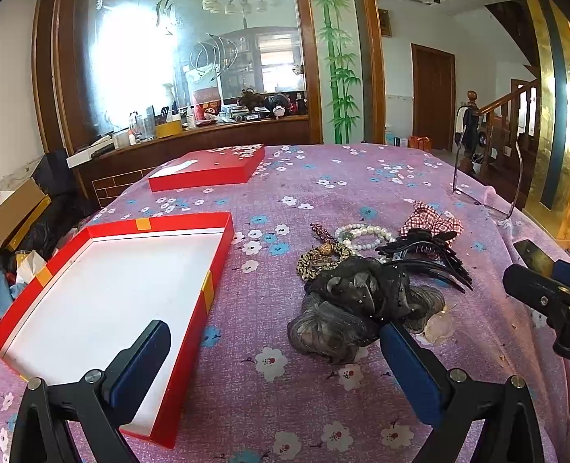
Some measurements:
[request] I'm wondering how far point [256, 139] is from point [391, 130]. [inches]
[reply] 152.7 in.
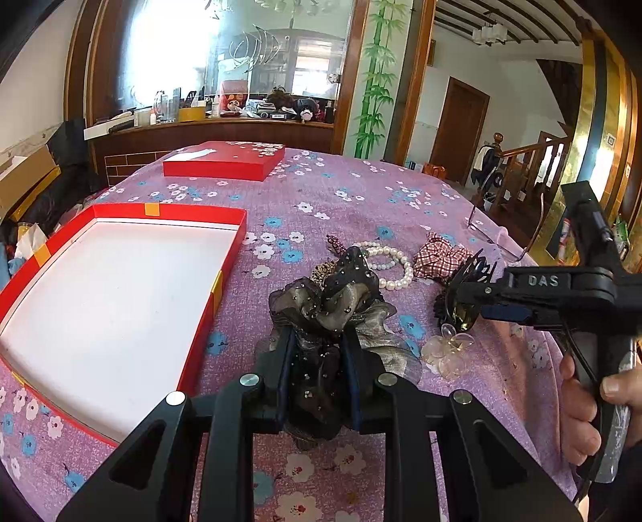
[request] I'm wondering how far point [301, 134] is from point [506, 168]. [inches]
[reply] 111.0 in.
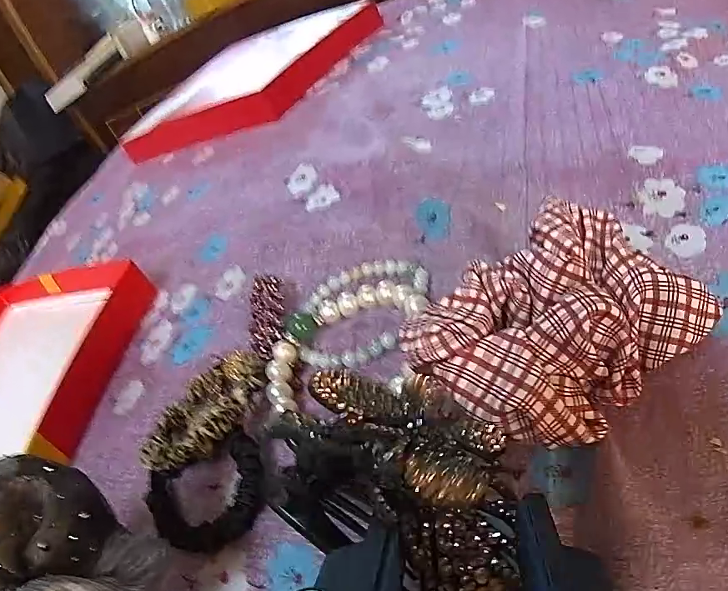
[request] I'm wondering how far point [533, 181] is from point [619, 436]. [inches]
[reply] 5.5 in.
